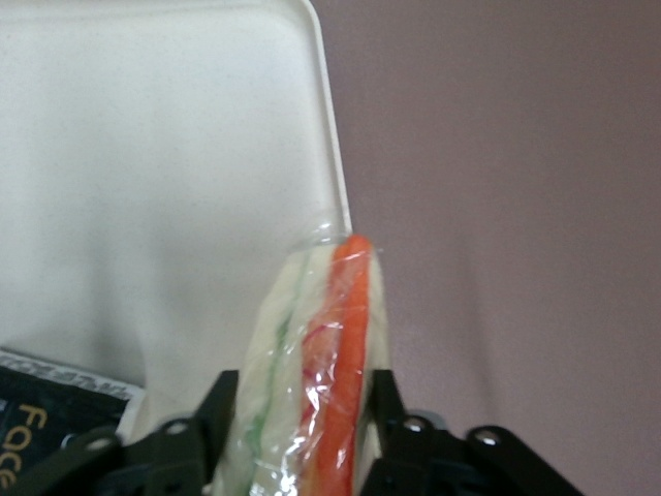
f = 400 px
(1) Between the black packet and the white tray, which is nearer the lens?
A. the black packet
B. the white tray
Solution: A
